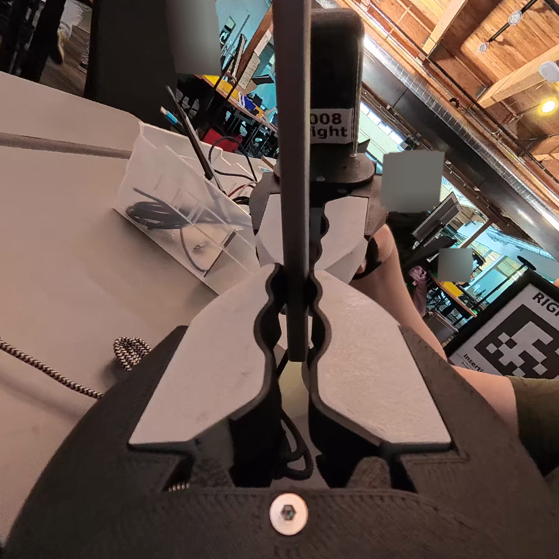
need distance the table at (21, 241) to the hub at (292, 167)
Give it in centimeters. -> ~26.2 centimeters
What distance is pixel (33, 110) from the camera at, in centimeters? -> ~45.7 centimeters
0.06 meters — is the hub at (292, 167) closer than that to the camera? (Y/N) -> N
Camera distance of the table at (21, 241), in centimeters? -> ~26.4 centimeters
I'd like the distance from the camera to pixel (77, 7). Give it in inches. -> ~88.2 inches
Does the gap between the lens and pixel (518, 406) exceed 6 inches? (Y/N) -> Y
